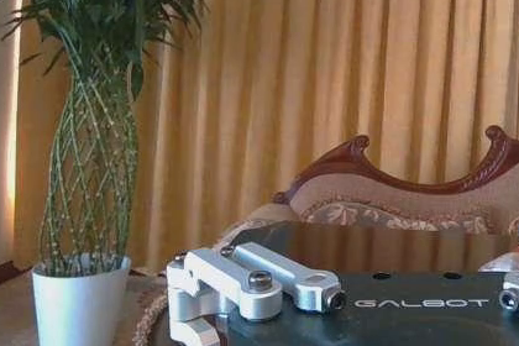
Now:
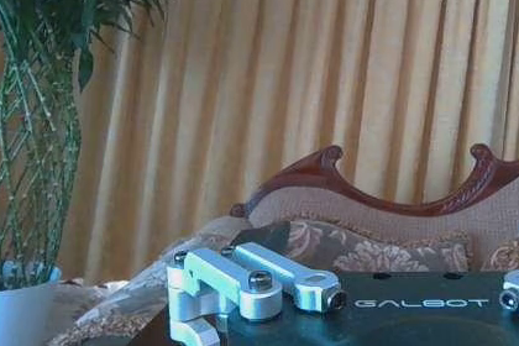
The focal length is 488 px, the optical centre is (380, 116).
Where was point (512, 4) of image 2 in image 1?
out of view
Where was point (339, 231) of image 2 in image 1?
[371, 210]
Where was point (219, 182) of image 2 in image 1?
[257, 175]
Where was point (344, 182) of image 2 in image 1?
[372, 167]
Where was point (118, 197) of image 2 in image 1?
[168, 193]
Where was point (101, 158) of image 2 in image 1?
[151, 160]
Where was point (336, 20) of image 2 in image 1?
[355, 20]
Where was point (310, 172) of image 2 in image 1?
[341, 160]
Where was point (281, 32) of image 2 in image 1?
[304, 35]
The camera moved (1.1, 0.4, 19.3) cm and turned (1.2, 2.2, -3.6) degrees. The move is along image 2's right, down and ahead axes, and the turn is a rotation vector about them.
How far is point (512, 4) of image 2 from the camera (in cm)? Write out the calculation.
Same point in image 1: out of view, so can't triangulate
Depth ≈ 237.5 cm
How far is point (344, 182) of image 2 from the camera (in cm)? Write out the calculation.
Same point in image 1: (372, 167)
Lens distortion: small
Corrected for the turn = (372, 167) rotated by (-1.2, -2.2, 3.6) degrees = (350, 176)
Parallax in x = 350 - 344 = 6 px, too small to triangulate
Depth ≈ 182.2 cm
